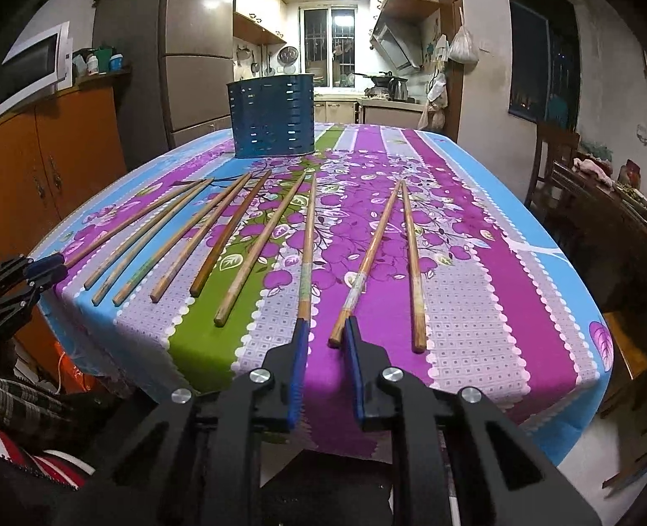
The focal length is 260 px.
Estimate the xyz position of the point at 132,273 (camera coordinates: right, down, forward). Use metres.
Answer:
(-0.162, 0.008, 0.174)

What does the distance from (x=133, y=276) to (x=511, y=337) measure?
0.888 ft

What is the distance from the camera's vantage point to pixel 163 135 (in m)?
0.83

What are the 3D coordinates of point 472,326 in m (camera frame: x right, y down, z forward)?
(0.088, 0.037, 0.131)

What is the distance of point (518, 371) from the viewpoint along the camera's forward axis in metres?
0.10

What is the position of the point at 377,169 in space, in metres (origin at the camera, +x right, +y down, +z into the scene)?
(0.076, -0.133, 0.344)

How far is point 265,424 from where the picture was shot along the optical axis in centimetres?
6.2

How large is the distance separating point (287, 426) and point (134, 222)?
0.995ft

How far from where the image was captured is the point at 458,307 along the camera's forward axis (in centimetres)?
14.3

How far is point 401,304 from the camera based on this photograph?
14.7cm

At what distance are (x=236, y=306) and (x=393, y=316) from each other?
0.09m

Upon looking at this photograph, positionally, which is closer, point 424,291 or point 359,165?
point 424,291

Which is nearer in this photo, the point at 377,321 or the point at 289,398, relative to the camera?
the point at 289,398

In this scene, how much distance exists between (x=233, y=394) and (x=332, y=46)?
3956 mm

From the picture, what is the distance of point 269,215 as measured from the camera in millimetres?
237

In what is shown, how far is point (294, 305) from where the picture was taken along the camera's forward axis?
149 mm

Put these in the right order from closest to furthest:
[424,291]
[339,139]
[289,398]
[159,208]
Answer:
[289,398]
[424,291]
[159,208]
[339,139]

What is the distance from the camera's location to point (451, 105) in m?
1.20

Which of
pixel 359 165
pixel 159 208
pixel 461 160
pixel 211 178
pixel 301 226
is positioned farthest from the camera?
pixel 461 160

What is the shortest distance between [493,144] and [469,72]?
494mm

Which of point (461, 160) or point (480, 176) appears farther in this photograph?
point (461, 160)

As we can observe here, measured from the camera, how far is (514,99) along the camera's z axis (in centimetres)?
105.5

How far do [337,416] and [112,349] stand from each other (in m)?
0.18
